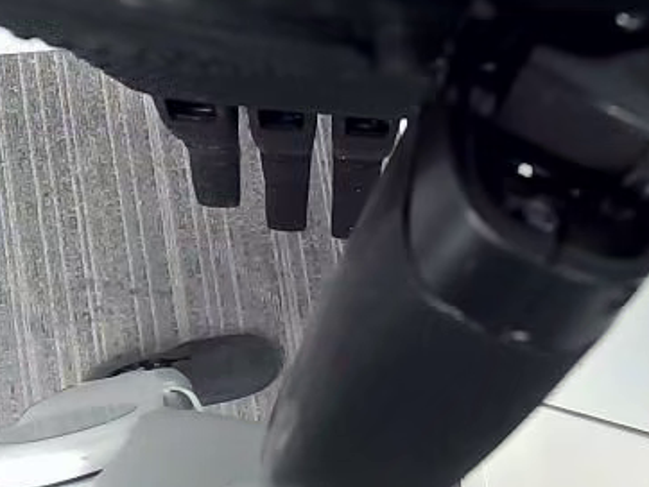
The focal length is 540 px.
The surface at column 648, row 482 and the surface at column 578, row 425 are 6.4 cm apart.
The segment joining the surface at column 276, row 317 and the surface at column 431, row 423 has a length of 57.6 cm.
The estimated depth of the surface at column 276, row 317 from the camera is 63.5 cm.
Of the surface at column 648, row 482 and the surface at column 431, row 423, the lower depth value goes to the surface at column 431, row 423.
